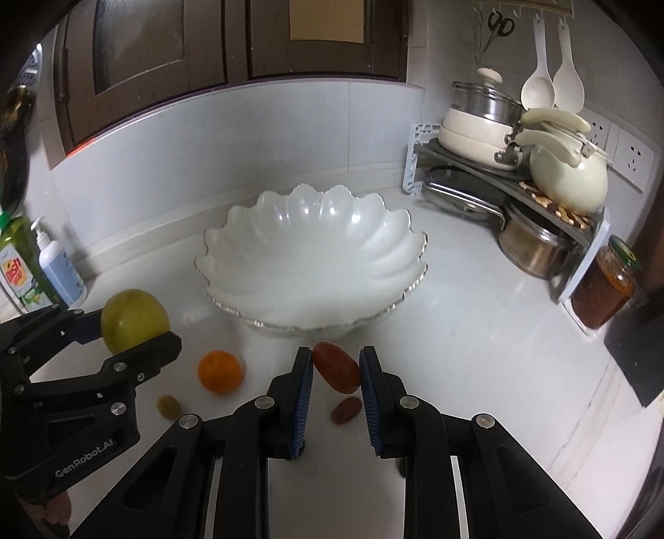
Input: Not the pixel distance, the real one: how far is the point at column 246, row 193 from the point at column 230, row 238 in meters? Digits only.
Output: 0.148
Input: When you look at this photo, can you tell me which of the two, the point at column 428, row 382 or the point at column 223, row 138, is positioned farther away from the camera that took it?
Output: point at column 223, row 138
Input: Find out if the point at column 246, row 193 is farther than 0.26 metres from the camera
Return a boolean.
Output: true
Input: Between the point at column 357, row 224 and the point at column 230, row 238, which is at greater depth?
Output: point at column 357, row 224
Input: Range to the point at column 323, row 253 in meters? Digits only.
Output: 0.371
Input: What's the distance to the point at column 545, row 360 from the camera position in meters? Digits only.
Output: 0.241
